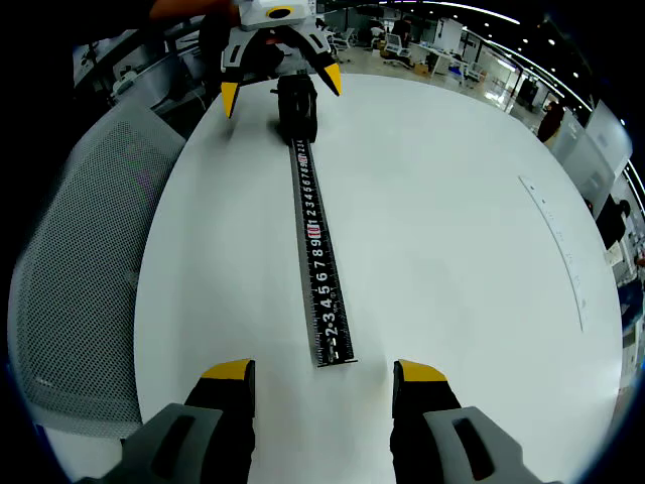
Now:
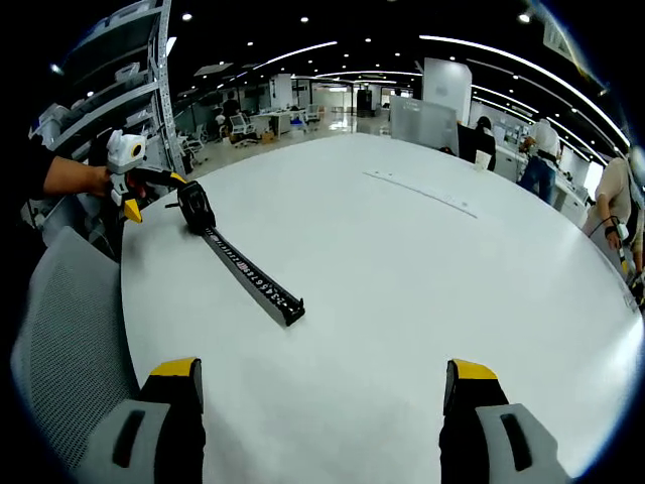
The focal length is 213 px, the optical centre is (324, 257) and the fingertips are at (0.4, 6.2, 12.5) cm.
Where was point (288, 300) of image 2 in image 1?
[338, 325]
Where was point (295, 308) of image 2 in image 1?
[340, 345]
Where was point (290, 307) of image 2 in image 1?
[335, 338]
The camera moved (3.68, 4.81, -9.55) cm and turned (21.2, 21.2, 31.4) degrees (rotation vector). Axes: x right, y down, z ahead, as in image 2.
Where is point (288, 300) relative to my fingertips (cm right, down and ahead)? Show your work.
Match in image 1: (338, 325)
Lens distortion: small
With the camera's turn undone = (338, 325) rotated by (-21.2, -21.2, -31.4) degrees = (322, 427)
Parallax in y = 427 - 300 = 127 px
Pixels from centre = 427 - 257 = 170 px
Depth = (focal length · move down - pixels from centre · move ahead) / parallax = (213 · 4.81 - 170 · (-9.55)) / 127 = (1024.53 - (-1623.5)) / 127 = 2648.03 / 127 = 20.9 cm
Right of the camera ≈ -3.6 cm
Down from the camera ≈ 4.4 cm
From the fingertips = (right, down, depth) - fingertips = (-3.6, 4.4, 20.9) - (0.4, 6.2, 12.5) = (-4.0, -1.8, 8.4) cm
Between the fingers? no
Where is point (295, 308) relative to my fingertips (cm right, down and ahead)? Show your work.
Match in image 1: (340, 345)
Lens distortion: small
With the camera's turn undone = (340, 345) rotated by (-21.2, -21.2, -31.4) degrees = (338, 450)
Parallax in y = 450 - 308 = 142 px
Pixels from centre = 450 - 257 = 193 px
Depth = (focal length · move down - pixels from centre · move ahead) / parallax = (213 · 4.81 - 193 · (-9.55)) / 142 = (1024.53 - (-1843.15)) / 142 = 2867.68 / 142 = 20.2 cm
Right of the camera = (x - centre x) · depth / focal length = (295 - 324) · 20.2 / 213 = -2.8 cm
Down from the camera = (y - centre y) · depth / focal length = (308 - 257) · 20.2 / 213 = 4.8 cm
From the fingertips = (right, down, depth) - fingertips = (-2.8, 4.8, 20.2) - (0.4, 6.2, 12.5) = (-3.2, -1.4, 7.7) cm
Between the fingers? no
